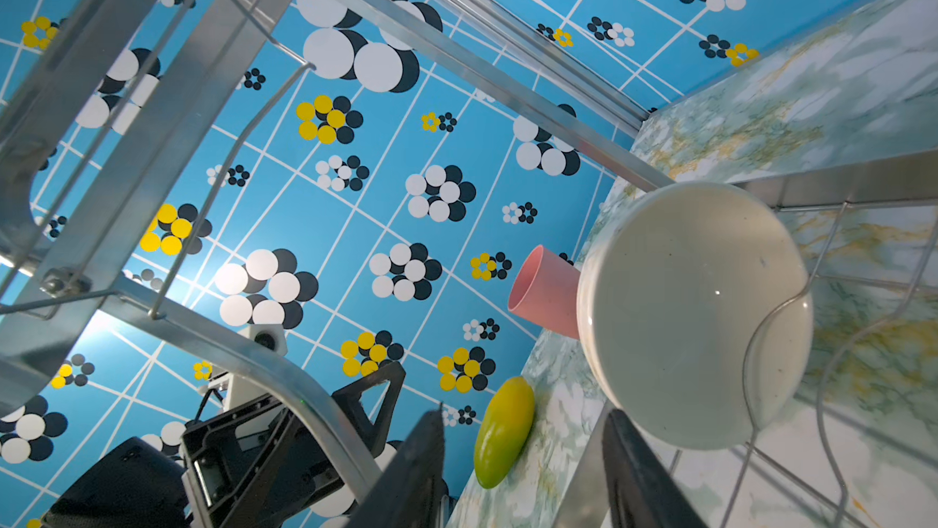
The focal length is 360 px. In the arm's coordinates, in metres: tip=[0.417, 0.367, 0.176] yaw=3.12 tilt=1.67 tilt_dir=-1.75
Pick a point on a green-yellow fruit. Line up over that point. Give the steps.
Green-yellow fruit: pixel (504, 431)
Spot straight below the gripper: below the picture
Offset right in the picture ≈ -0.233 m
Offset up in the picture ≈ 0.278 m
Picture right, in the arm's axes = (cos(yaw), sin(yaw)) = (cos(3.12), sin(3.12)) = (-1.000, 0.022)
Picture up, in the arm's axes = (-sin(yaw), cos(yaw)) = (-0.022, -1.000)
Move = offset right * picture right + offset up * picture up = -0.233 * (-1.000, 0.022) + 0.278 * (-0.022, -1.000) = (0.227, -0.283) m
Target = tip + move = (0.417, 0.367) + (0.227, -0.283) = (0.644, 0.084) m
Distance to move = sqrt(0.227^2 + (-0.283)^2) = 0.363 m
Lined up to begin with (within 0.02 m)? 0.363 >= 0.02, so no
